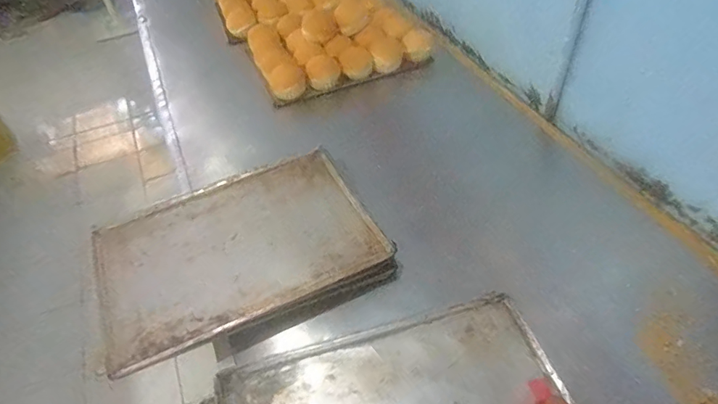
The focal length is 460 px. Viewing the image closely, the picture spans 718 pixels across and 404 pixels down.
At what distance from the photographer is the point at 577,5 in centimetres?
92.4

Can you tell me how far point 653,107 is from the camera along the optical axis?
848 mm

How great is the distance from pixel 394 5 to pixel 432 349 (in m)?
1.063

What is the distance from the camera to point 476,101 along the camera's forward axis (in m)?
1.161

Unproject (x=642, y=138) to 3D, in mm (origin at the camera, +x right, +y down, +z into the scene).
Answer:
(535, -117, 872)

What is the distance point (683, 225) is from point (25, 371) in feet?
7.131

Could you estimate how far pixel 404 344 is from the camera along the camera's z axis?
672mm

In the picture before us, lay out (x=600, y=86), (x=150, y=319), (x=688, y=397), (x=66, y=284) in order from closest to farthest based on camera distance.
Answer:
(x=688, y=397), (x=150, y=319), (x=600, y=86), (x=66, y=284)

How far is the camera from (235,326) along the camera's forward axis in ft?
2.247

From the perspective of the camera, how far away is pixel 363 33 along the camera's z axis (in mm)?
1276

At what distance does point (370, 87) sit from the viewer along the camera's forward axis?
47.96 inches

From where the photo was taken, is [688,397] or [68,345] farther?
[68,345]

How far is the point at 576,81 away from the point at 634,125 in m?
0.152

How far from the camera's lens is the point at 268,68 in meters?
1.247

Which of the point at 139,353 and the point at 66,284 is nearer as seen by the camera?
the point at 139,353

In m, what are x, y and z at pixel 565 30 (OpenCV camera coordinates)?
(0.425, -0.351, 0.967)

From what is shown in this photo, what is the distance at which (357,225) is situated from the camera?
0.812 m

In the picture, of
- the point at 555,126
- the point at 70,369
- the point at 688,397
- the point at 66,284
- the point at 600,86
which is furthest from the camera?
the point at 66,284

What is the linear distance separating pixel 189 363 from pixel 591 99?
5.254 ft

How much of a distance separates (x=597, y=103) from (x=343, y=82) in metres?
0.602

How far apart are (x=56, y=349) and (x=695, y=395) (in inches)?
82.76

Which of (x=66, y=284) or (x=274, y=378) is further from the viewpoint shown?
(x=66, y=284)

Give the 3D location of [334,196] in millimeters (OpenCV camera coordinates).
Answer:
(-45, -8, 871)
